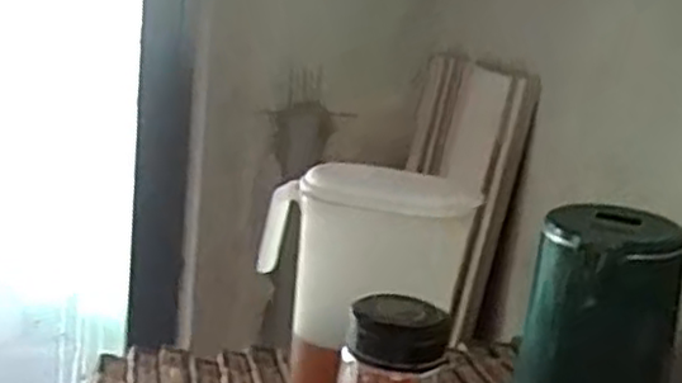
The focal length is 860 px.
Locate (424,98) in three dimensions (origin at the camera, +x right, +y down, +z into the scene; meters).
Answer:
(0.140, -0.157, 1.461)

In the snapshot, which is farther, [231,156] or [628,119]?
[231,156]

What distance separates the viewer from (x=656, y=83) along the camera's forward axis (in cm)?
88.1

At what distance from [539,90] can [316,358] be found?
1.955ft

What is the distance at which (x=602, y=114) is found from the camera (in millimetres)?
963

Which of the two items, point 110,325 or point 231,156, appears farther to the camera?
point 110,325

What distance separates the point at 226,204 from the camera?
1.721 meters

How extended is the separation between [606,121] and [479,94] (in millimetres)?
353

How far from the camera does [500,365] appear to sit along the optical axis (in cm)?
98.0

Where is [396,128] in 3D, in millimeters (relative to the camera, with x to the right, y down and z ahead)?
(97, -110, 1519)

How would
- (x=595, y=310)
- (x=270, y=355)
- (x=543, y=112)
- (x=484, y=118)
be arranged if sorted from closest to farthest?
(x=595, y=310) < (x=270, y=355) < (x=543, y=112) < (x=484, y=118)

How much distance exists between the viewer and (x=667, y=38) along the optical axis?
85.3 centimetres

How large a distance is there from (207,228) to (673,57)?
113.2cm

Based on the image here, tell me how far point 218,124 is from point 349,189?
3.268 ft

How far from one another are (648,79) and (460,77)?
1.633 ft

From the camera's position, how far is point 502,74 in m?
1.241

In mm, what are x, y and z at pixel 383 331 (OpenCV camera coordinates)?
(27, 91, 553)

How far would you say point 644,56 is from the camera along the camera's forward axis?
89.3 cm

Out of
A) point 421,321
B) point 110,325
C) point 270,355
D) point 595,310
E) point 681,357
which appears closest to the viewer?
point 421,321

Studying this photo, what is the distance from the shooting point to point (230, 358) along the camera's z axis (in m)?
0.967

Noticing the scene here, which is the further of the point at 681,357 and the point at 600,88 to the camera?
the point at 600,88

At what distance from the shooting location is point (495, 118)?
1280 mm

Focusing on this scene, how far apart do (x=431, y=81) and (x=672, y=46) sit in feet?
2.008
